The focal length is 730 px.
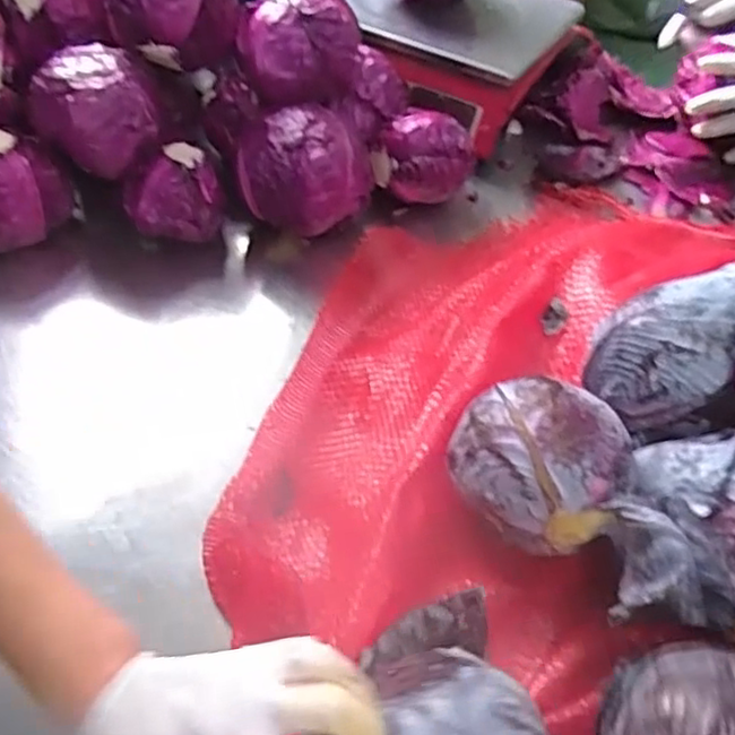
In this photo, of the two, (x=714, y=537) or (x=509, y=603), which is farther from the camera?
(x=509, y=603)

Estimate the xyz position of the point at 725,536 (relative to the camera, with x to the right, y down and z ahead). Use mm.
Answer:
(208, 98, 423)

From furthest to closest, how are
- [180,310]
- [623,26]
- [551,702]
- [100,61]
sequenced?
1. [623,26]
2. [180,310]
3. [100,61]
4. [551,702]

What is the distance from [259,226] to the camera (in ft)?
2.284

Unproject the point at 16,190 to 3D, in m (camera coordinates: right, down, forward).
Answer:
(-0.287, -0.145, 0.596)

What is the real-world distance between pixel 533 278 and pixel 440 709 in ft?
1.338

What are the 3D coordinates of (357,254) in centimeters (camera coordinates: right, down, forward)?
(-0.8, -9.9, 63.9)

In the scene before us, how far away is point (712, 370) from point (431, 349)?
0.214 m

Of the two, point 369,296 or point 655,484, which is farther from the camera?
point 369,296

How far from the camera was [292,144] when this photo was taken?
2.041ft

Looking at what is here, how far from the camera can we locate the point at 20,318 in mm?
628

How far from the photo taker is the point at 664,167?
763 millimetres

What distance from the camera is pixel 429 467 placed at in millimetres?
510

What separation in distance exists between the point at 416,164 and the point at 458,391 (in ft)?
0.801

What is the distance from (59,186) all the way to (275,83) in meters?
0.208

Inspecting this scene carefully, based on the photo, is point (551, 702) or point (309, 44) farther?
point (309, 44)

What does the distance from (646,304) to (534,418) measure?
134 millimetres

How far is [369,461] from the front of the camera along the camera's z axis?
0.534 m

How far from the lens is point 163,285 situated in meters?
0.660

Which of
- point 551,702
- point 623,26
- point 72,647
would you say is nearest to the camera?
point 72,647

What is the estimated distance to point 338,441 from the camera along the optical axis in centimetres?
55.9

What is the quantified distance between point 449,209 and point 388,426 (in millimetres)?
301

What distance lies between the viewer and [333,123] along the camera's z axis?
2.053ft
